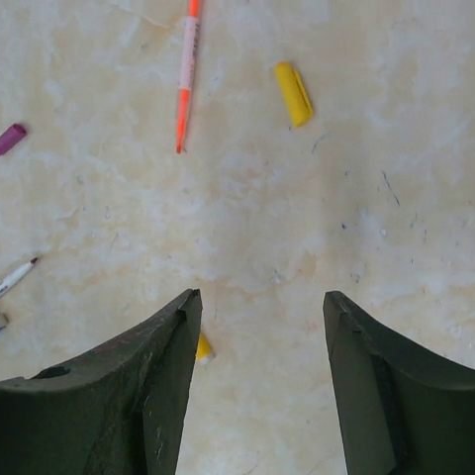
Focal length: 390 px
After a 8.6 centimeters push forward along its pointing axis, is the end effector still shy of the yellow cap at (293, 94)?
Yes.
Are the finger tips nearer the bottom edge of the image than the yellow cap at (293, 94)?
Yes.
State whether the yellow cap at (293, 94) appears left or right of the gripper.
Right.
